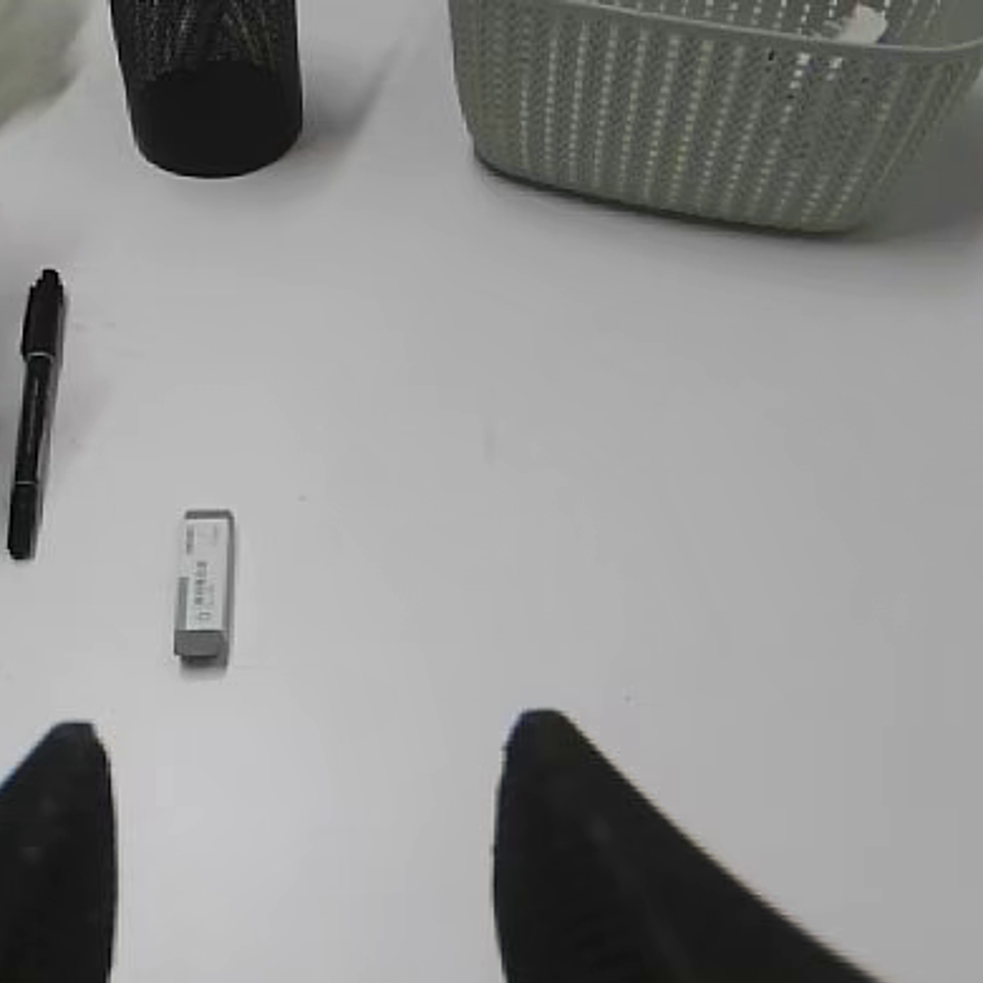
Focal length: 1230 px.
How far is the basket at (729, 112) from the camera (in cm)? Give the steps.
Actual span ≈ 17.2 cm
Opposite edges: (465, 115), (943, 115)
Span in the image = 943 - 465 = 478 px
Distance = focal length × actual span / span in the image = 1230 × 17.2 / 478 = 44.3 cm
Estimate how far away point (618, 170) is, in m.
0.481
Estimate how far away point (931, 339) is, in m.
0.446
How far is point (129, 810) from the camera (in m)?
0.351
